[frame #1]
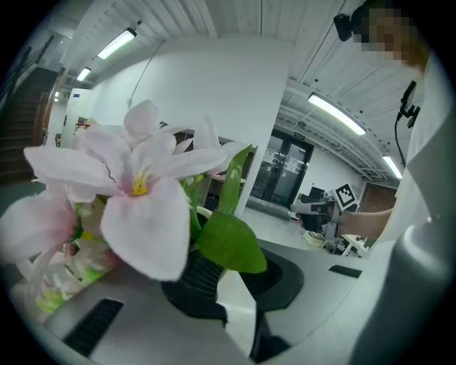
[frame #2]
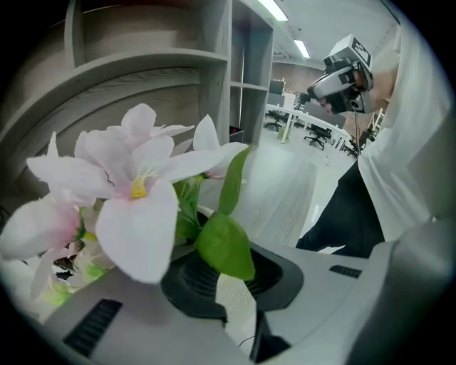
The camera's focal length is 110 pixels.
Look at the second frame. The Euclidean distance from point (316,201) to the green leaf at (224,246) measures 1.568 metres.
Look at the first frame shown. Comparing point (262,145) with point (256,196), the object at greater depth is point (256,196).
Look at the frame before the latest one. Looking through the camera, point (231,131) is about 0.891 metres away.
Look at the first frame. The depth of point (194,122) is 0.932 metres.
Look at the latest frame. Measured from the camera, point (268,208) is 0.287 metres away.
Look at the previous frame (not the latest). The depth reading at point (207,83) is 0.857 metres.
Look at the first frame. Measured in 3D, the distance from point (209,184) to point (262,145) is 0.559 metres.
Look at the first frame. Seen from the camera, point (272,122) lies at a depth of 0.828 metres.
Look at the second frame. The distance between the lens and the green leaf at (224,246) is 0.070 metres.
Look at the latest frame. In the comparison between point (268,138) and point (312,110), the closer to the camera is point (312,110).
